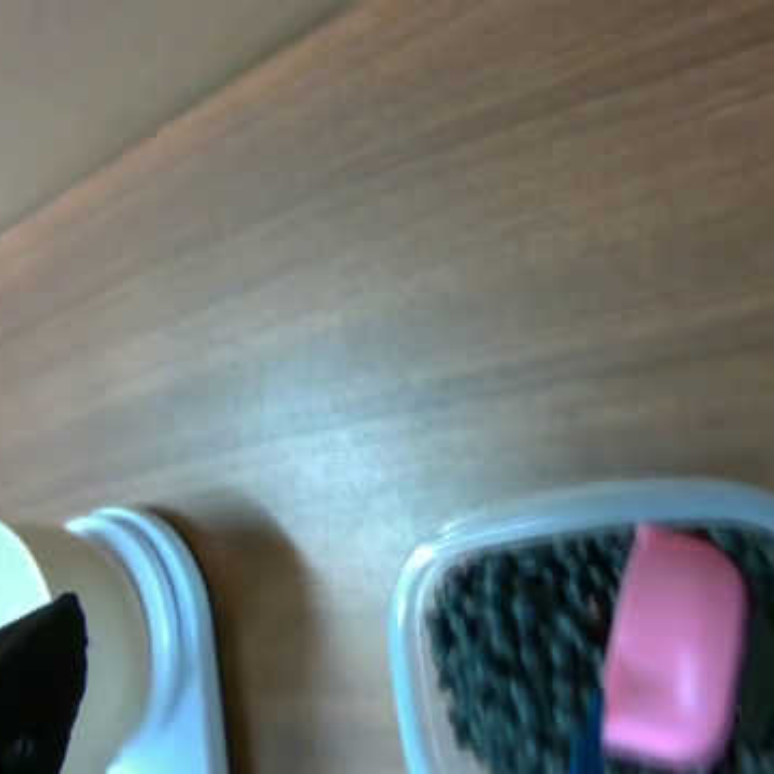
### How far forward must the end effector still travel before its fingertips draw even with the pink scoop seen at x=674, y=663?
approximately 84 mm

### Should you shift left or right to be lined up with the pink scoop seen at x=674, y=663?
right

